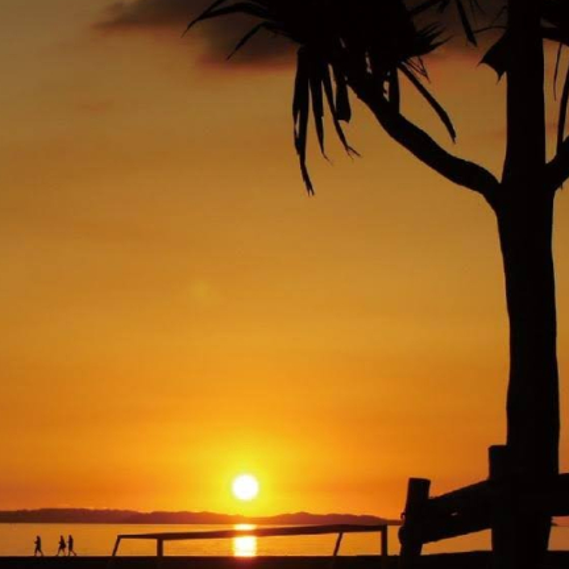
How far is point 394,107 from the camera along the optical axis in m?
11.2

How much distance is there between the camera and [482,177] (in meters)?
10.9

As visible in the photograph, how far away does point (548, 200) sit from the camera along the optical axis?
11.0m

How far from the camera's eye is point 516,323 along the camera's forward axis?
423 inches

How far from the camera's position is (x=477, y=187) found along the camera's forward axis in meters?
10.9

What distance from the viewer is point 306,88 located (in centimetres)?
1167

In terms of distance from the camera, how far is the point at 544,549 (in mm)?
10662

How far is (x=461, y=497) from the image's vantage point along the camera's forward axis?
10.1m
